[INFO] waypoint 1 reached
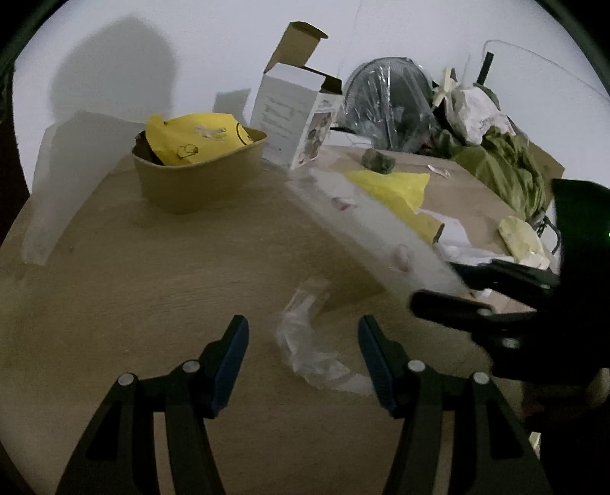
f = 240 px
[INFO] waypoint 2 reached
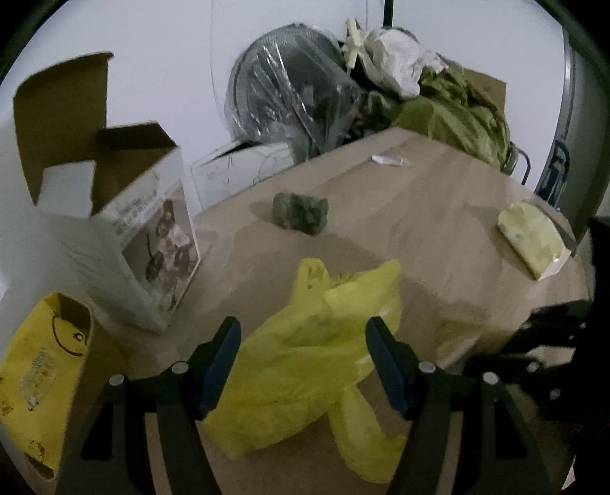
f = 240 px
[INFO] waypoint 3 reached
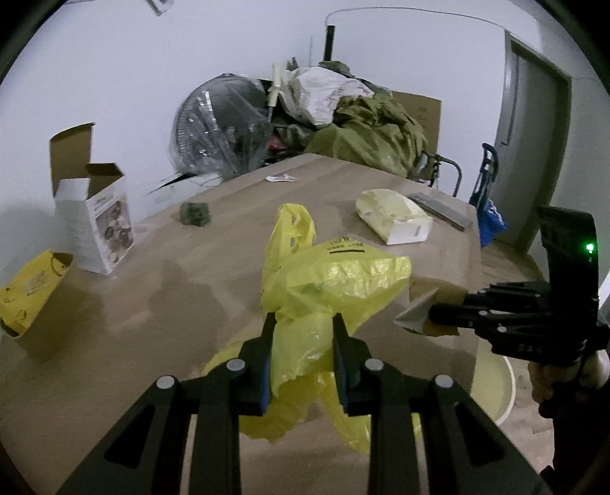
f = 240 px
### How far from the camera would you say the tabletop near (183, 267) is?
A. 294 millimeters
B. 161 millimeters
A. 294 millimeters

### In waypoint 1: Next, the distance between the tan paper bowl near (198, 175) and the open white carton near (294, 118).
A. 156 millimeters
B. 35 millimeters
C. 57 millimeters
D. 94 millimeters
A. 156 millimeters

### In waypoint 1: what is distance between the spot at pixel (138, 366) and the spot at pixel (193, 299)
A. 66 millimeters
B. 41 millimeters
A. 66 millimeters

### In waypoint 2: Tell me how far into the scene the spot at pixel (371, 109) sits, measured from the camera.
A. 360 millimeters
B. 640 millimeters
B. 640 millimeters

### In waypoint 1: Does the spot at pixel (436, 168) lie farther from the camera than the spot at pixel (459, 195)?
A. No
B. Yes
B. Yes

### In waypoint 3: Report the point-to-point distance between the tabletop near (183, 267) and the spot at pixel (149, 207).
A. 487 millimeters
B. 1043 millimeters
A. 487 millimeters

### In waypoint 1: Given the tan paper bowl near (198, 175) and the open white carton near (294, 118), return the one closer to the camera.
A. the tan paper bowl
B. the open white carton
A. the tan paper bowl

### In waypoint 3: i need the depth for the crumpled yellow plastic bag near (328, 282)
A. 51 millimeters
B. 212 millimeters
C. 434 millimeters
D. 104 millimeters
D. 104 millimeters

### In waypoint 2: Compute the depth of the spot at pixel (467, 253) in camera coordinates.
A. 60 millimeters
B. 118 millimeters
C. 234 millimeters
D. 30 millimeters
C. 234 millimeters

